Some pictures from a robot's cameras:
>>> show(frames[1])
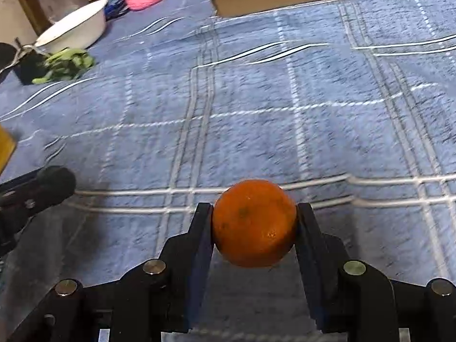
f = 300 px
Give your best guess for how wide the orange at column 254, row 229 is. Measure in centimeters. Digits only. 3.1
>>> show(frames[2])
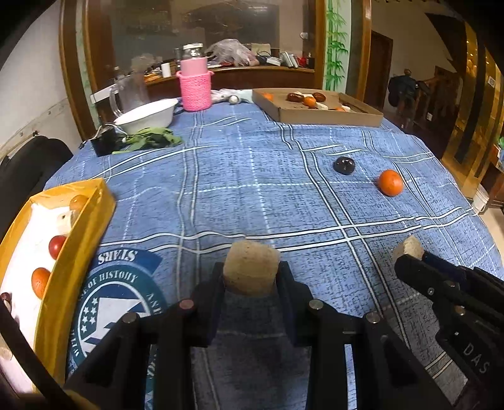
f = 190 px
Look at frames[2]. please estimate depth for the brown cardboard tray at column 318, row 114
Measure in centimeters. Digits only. 33.2
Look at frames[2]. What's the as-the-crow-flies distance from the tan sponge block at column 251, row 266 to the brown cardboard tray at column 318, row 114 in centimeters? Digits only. 35.3
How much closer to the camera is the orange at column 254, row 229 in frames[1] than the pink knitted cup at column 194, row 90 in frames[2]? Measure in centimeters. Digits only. 28.5
